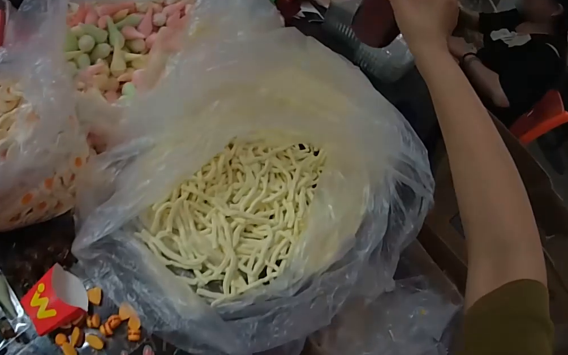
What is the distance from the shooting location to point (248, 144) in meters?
0.536

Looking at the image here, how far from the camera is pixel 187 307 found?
388 mm

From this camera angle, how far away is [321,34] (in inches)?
31.60

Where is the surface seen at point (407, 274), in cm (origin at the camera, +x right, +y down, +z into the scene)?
(33.5, 23.7, 85.2)

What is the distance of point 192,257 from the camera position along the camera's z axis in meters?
0.431

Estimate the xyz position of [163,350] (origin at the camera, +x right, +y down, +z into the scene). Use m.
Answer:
(-0.144, 0.212, 0.369)

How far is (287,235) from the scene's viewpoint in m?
0.484

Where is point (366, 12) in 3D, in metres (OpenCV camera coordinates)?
(0.126, -0.236, 0.448)

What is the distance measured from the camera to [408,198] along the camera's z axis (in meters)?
0.573

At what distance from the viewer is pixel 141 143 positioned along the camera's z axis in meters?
0.416

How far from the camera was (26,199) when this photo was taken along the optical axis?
34.8 centimetres

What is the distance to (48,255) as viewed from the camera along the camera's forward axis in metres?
0.369
